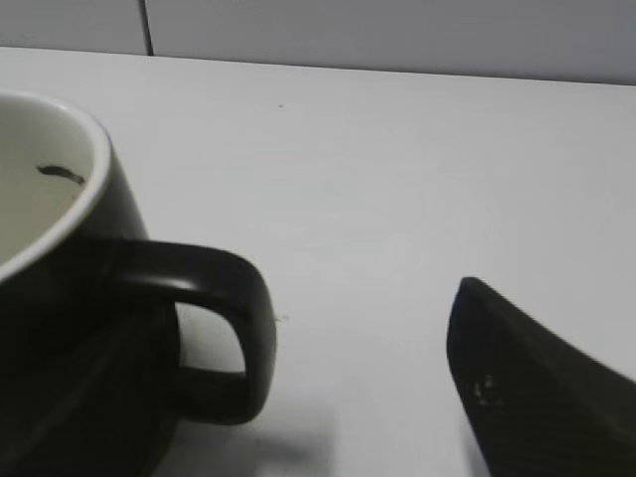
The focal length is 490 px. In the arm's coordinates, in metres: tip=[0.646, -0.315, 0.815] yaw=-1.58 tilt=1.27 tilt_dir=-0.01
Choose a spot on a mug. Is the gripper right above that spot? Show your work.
Mug: at (60, 299)
Going straight down, the gripper lands at: (311, 419)
Offset right in the picture ~ -0.047 m
Offset up in the picture ~ -0.015 m (measured parallel to the ground, though from here the point appears above the landing spot)
Picture right, in the arm's axes = (cos(yaw), sin(yaw)) = (cos(-1.58), sin(-1.58)) = (-0.009, -1.000)
Picture up, in the arm's axes = (-sin(yaw), cos(yaw)) = (1.000, -0.009)
Move = offset right * picture right + offset up * picture up = -0.047 * (-0.009, -1.000) + (-0.015) * (1.000, -0.009) = (-0.015, 0.047) m
Goal = tip + move = (0.646, -0.315) + (-0.015, 0.047) = (0.631, -0.268) m
Length of the move = sqrt((-0.015)**2 + 0.047**2) = 0.049 m
Lined up (within 0.02 m)? 0.049 >= 0.02, so no
